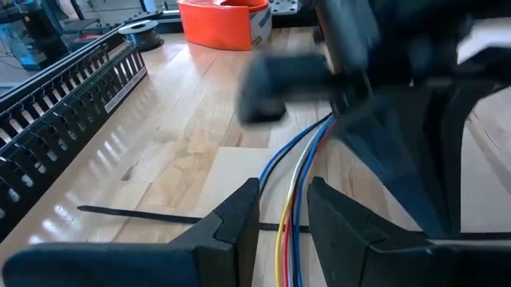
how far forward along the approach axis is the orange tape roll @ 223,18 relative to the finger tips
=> 0.338 m along the approach axis.
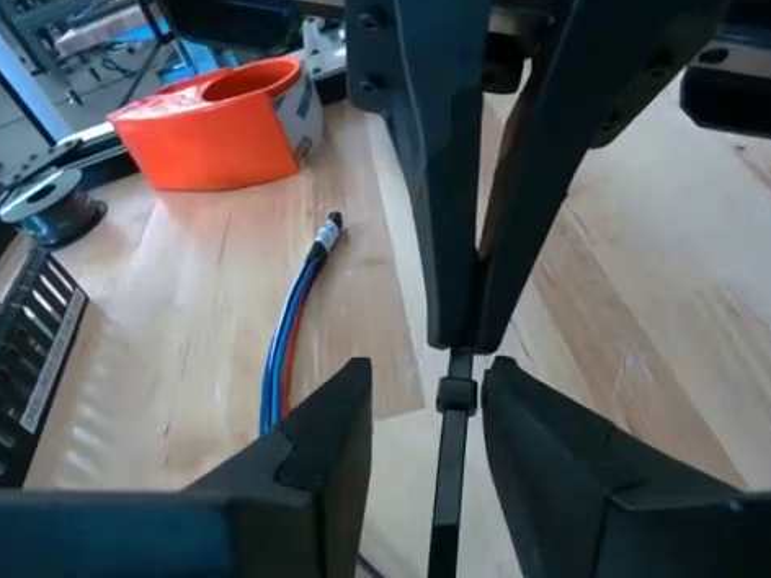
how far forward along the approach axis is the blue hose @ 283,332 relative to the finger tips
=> 0.138 m along the approach axis.
